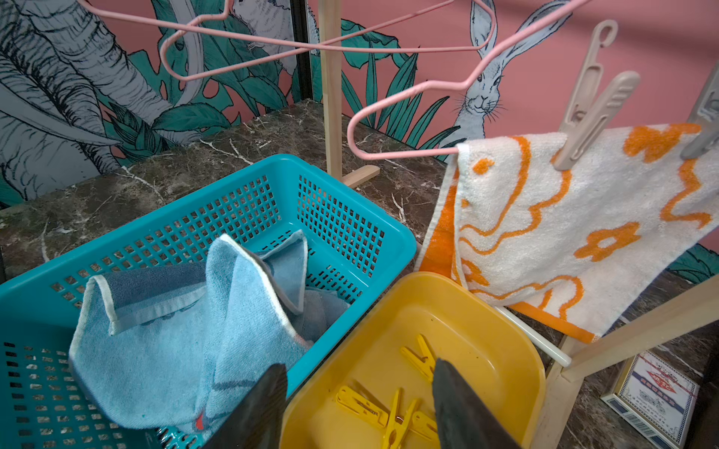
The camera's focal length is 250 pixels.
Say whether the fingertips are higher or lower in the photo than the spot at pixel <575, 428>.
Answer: The fingertips are higher in the photo.
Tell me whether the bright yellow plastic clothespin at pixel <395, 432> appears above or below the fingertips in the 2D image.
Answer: The bright yellow plastic clothespin at pixel <395, 432> appears below the fingertips in the 2D image.
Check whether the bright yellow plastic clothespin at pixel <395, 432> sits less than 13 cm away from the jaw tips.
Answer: No
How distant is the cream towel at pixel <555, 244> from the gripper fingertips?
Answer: Close to 8.8 in.
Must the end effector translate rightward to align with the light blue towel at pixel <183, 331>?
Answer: No
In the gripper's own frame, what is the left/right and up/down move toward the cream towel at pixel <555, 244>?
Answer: The sideways and vertical offset from the gripper's axis to the cream towel at pixel <555, 244> is 7.0 in to the right and 0.9 in down.
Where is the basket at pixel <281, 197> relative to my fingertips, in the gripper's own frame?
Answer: The TCP reaches the basket at pixel <281, 197> after a tool-frame translation of 5.0 in to the left, 1.9 in down and 12.8 in forward.
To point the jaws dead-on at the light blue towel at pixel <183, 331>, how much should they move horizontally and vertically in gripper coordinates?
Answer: The gripper should go 7.6 in to the left and 5.1 in down.
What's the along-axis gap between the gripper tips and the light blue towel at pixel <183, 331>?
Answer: About 5.5 in, forward only.
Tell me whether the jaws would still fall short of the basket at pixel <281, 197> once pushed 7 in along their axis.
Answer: Yes
